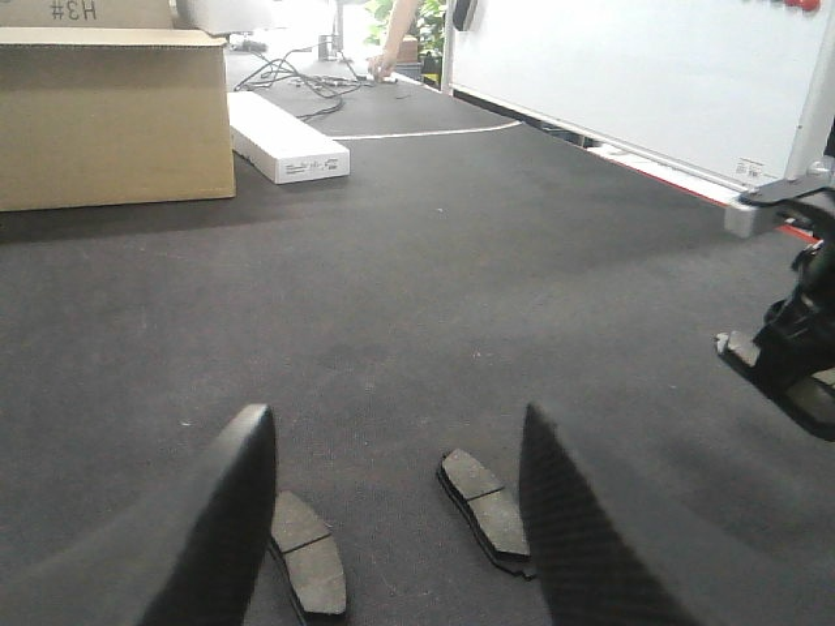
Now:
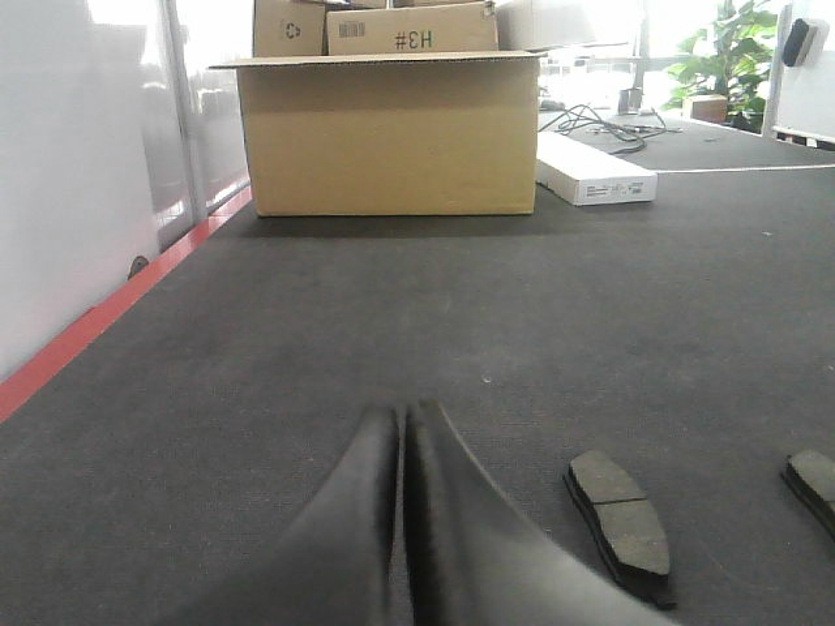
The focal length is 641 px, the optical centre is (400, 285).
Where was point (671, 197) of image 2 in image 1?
[364, 170]
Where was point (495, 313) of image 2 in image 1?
[194, 333]
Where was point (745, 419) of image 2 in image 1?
[413, 421]
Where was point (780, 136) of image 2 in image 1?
[456, 93]
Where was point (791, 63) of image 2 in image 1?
[460, 27]
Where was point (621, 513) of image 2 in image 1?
[308, 556]
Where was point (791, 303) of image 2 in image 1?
[454, 288]
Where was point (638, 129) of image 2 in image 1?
[336, 83]
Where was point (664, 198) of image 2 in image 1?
[358, 171]
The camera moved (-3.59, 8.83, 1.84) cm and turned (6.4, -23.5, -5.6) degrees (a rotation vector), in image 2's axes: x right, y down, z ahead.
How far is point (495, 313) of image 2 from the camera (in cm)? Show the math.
Match in image 1: (194, 333)
Lens distortion: small
Corrected for the turn = (194, 333) rotated by (-6.4, 23.5, 5.6) degrees = (456, 396)
Shift in y = 396 - 313 = 83 px
Pixels from centre = 396 - 285 = 111 px
Depth = (focal length × move down - pixels from centre × move ahead) / shift = (641 × 8.83 - 111 × 1.84) / 83 = (5660.03 - 204.24) / 83 = 5455.79 / 83 = 65.7 cm
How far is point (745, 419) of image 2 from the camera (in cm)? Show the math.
Match in image 1: (413, 421)
Lens distortion: small
Corrected for the turn = (413, 421) rotated by (-6.4, 23.5, 5.6) degrees = (680, 531)
Shift in y = 531 - 419 = 112 px
Pixels from centre = 531 - 285 = 246 px
Depth = (focal length × move down - pixels from centre × move ahead) / shift = (641 × 8.83 - 246 × 1.84) / 112 = (5660.03 - 452.64) / 112 = 5207.39 / 112 = 46.5 cm
